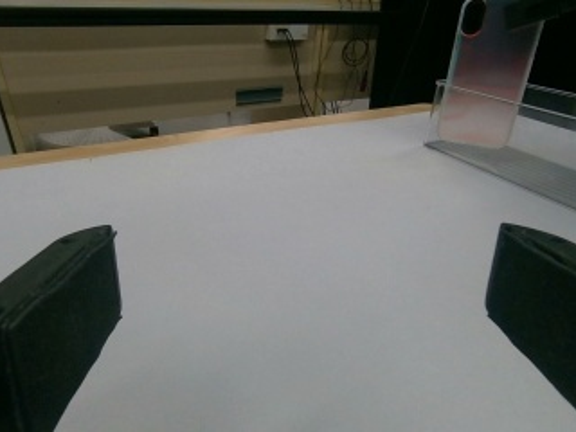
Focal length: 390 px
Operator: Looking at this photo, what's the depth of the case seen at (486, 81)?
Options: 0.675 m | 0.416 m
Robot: 0.416 m
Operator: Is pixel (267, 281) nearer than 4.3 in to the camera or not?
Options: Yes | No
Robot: No
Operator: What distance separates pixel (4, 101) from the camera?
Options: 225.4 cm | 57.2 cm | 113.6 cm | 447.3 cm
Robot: 113.6 cm
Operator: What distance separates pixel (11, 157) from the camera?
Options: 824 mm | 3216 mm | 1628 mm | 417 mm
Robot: 417 mm
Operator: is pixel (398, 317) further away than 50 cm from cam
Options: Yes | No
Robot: No
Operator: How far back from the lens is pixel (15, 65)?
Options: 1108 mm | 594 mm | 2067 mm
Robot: 1108 mm
